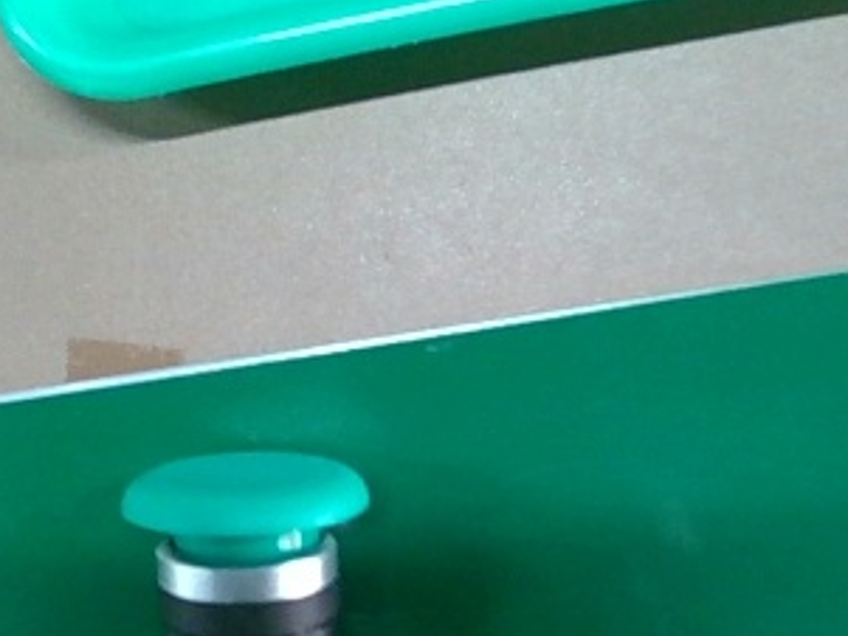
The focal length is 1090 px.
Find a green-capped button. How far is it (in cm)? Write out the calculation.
Pixel: (232, 510)
Edges: (122, 507), (364, 507)
Apparent span = 364 - 122 = 242 px
Actual span ≈ 4.2 cm
Distance from the camera = focal length × actual span / apparent span = 1090 × 4.2 / 242 = 18.9 cm
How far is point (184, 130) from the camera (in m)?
0.262
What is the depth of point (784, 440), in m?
0.185
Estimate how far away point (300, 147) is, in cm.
25.9
